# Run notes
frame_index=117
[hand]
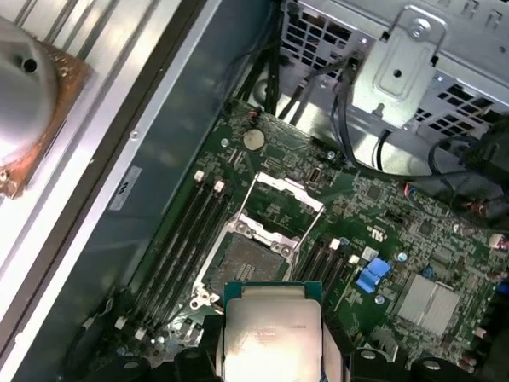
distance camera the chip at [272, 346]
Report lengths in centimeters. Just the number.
14.7
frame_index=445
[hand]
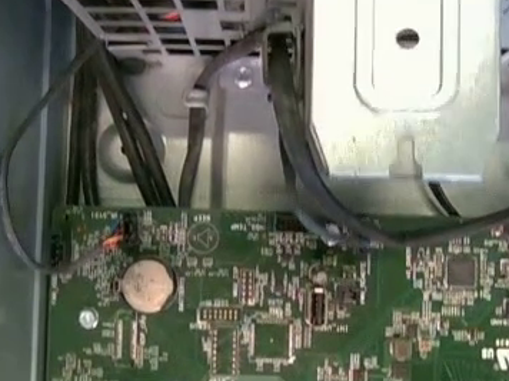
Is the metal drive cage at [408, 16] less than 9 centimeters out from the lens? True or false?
False.
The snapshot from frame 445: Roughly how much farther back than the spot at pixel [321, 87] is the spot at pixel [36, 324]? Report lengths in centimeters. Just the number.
7.2
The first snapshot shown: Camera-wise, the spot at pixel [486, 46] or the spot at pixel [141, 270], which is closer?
spot at pixel [486, 46]
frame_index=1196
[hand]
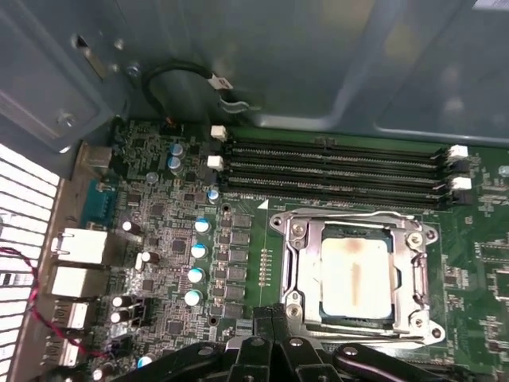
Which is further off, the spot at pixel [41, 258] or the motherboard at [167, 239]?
motherboard at [167, 239]
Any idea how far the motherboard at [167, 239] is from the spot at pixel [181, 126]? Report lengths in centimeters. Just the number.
7.6
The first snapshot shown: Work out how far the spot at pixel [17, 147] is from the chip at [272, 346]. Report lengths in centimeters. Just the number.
31.1
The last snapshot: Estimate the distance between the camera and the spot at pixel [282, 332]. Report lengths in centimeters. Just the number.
12.4
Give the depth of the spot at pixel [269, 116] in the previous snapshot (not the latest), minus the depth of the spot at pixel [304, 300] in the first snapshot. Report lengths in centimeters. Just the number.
9.0
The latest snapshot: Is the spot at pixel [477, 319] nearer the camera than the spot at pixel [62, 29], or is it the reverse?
spot at pixel [62, 29]
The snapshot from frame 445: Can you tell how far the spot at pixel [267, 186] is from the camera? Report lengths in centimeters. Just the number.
23.8
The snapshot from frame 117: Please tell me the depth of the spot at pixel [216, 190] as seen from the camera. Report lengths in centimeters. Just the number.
30.6
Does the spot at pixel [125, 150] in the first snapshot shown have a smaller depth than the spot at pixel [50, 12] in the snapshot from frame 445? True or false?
True.
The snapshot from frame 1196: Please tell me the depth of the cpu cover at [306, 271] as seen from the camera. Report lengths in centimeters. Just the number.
17.9
